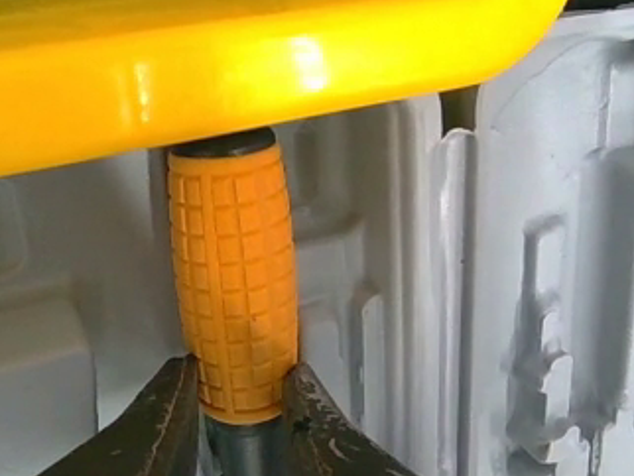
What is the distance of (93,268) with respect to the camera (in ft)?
0.477

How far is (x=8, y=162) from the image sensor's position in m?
0.074

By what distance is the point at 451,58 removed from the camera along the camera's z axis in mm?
95

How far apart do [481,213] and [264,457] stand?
0.216 ft

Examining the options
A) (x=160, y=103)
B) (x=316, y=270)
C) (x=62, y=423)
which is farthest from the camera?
(x=316, y=270)

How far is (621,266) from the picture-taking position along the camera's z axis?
0.663 ft

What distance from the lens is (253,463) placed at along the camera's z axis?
148 mm

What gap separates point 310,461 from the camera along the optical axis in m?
0.093

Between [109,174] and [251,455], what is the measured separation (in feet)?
0.199

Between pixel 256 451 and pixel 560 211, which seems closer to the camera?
pixel 256 451

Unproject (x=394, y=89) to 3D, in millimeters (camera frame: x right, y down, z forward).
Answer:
(9, -17, 93)

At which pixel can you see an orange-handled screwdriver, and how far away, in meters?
(233, 274), 0.134 meters

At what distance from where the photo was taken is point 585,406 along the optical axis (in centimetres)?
21.3

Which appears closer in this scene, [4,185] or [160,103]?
[160,103]

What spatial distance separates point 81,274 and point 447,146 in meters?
0.075

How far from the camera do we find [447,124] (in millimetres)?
154

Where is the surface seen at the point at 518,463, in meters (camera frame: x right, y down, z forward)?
(0.055, 0.062, 0.211)

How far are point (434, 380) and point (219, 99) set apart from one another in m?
0.102
